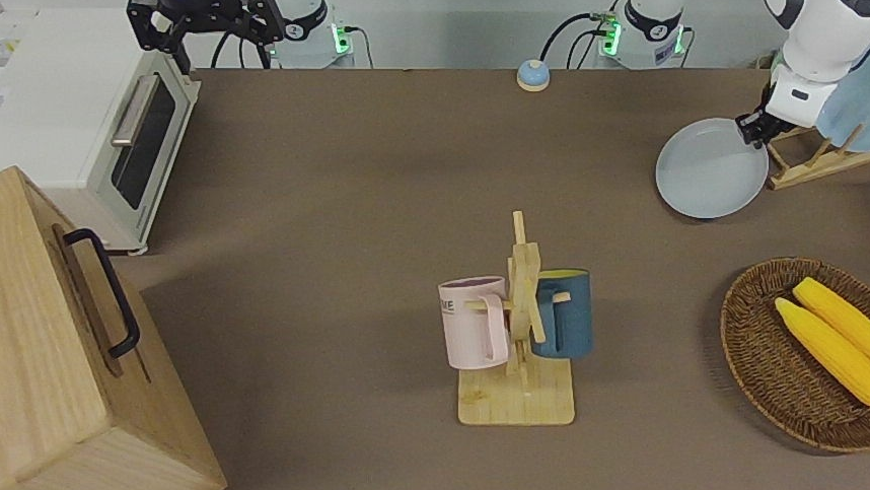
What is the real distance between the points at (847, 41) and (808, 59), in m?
0.056
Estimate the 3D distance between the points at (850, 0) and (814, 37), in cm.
6.0
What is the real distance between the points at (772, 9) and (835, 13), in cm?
10.7
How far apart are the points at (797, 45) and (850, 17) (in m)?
0.086
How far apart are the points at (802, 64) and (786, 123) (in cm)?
17.1
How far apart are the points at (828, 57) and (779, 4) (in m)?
0.098
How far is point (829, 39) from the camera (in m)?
0.760
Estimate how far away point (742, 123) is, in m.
0.959
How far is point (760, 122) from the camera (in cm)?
94.9
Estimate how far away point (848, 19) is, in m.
0.733
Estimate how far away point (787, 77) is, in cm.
84.4
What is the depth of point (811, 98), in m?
0.833
